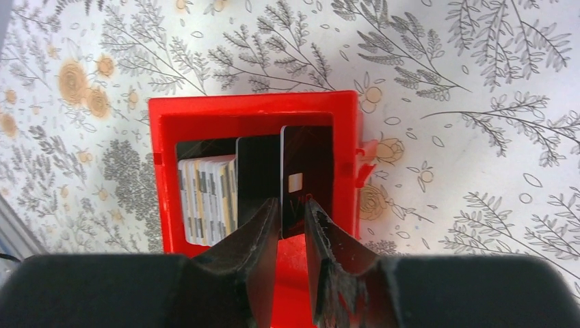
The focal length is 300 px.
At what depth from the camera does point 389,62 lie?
0.617 feet

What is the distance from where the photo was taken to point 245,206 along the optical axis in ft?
0.529

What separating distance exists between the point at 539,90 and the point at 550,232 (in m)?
0.083

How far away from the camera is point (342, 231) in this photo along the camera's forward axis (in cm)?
9.7

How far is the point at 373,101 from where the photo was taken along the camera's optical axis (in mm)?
196

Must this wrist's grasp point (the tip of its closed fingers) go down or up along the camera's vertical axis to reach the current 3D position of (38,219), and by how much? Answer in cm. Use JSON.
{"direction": "down", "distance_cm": 4.9}

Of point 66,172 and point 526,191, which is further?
point 66,172

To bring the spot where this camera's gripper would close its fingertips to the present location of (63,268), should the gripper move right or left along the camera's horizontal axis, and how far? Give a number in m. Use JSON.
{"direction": "left", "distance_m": 0.025}

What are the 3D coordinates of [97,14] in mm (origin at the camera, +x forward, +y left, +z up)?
(276, 185, 145)

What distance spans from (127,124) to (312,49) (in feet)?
0.647

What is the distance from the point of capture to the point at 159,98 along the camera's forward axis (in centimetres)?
16.4

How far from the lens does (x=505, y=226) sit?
0.180m

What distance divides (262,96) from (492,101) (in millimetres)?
134

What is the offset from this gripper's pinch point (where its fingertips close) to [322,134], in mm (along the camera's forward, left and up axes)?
(1, -16, 35)

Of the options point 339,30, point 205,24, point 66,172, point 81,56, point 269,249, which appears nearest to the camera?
point 269,249

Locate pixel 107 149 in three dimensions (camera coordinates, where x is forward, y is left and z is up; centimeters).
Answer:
(30.4, 19.1, 1.8)

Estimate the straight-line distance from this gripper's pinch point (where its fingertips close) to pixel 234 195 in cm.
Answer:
3.6

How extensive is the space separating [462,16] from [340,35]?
0.072 m

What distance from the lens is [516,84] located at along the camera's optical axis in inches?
6.51

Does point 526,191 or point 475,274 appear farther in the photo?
point 526,191

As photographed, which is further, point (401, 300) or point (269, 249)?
point (269, 249)

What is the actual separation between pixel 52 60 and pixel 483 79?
1.311 ft

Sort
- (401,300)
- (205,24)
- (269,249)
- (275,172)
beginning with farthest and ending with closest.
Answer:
1. (205,24)
2. (275,172)
3. (269,249)
4. (401,300)

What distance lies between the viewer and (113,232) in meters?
0.324

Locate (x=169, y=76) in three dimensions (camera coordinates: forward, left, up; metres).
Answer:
(0.256, 0.107, 0.080)

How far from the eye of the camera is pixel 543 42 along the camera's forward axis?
158mm

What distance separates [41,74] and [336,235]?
1.285 ft
